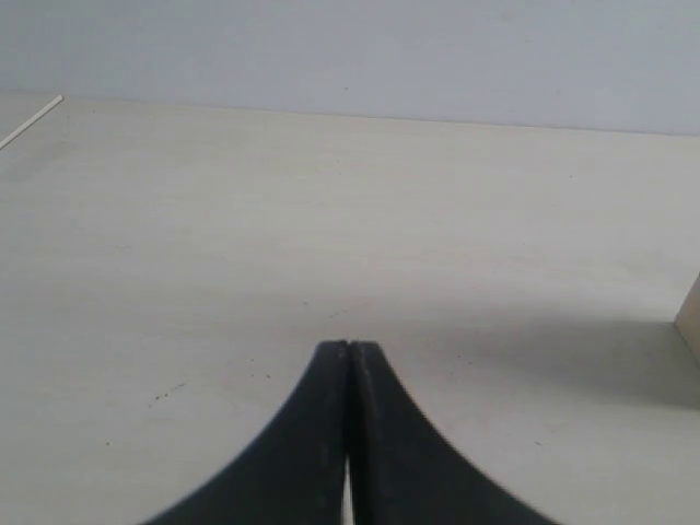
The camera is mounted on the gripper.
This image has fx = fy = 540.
In camera coordinates, the spot at pixel (439, 504) has a depth of 0.062 meters.
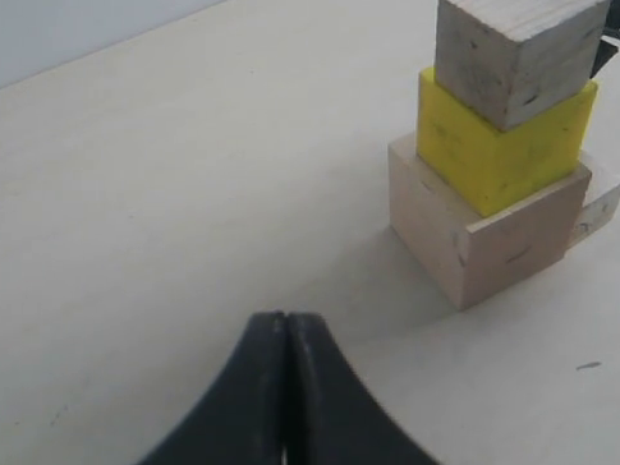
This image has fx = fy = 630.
In camera coordinates, the spot at pixel (469, 362) has a depth of 0.371 meters.
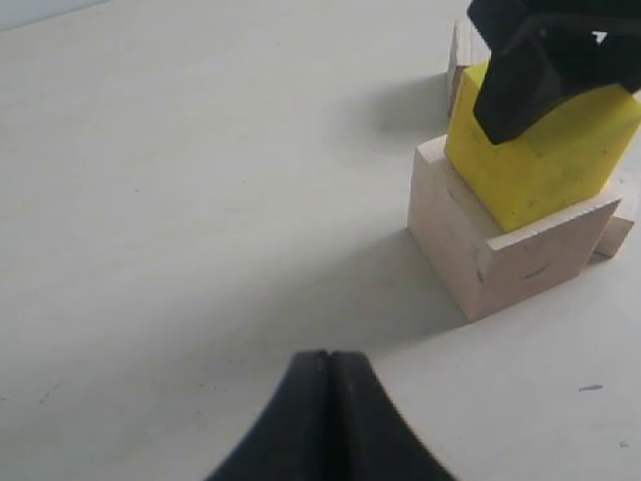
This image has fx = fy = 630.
In camera coordinates, the spot at pixel (25, 383) has a depth of 0.374 meters.
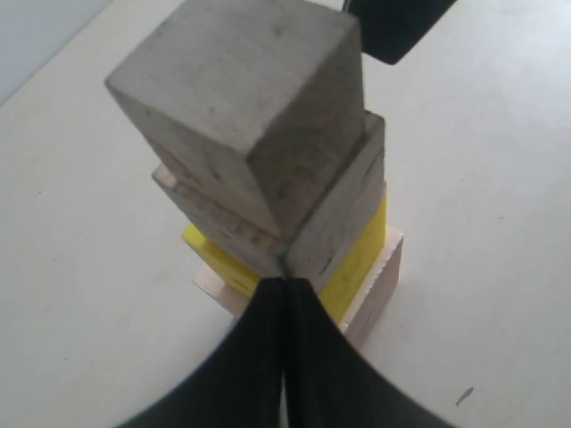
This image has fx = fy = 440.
In camera coordinates, the spot at pixel (177, 267) has a depth of 0.322 meters.
